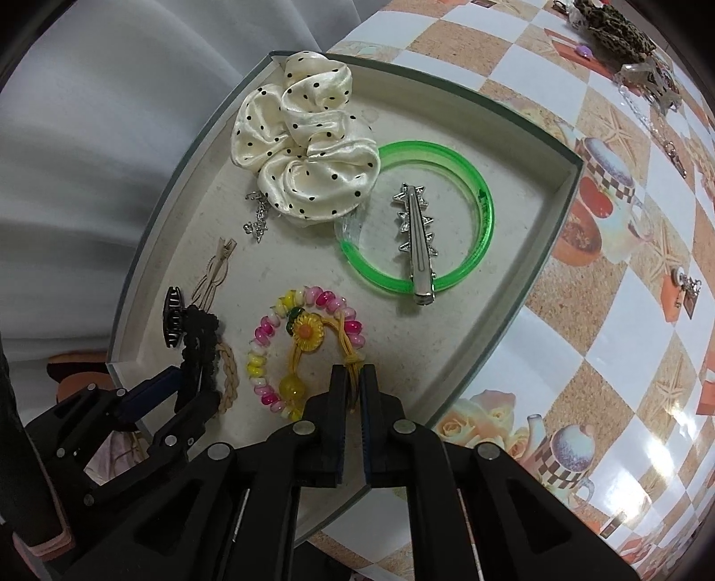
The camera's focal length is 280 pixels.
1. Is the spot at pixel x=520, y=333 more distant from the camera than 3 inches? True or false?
True.
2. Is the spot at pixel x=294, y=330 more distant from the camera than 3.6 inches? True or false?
True.
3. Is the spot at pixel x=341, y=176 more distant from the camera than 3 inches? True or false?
True.
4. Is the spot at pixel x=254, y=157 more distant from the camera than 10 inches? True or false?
False.
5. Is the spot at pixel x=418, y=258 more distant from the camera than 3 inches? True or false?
True.
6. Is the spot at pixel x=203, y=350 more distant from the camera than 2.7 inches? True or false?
True.
